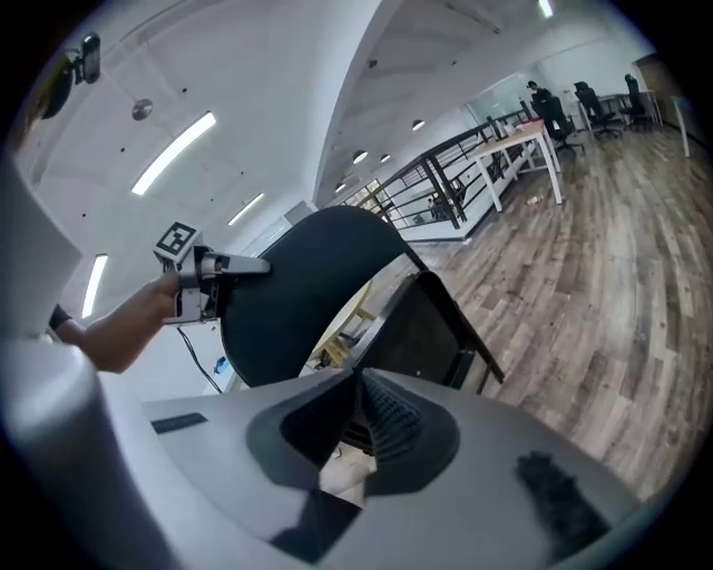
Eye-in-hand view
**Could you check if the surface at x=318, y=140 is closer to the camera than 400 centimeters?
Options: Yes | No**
Yes

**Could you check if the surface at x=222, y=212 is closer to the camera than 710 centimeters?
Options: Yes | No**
Yes

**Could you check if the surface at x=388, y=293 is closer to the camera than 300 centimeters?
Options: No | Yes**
Yes

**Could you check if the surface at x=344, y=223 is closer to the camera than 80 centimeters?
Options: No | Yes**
Yes

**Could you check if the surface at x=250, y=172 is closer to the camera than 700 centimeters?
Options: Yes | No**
Yes

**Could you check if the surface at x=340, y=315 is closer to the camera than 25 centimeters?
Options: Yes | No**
No

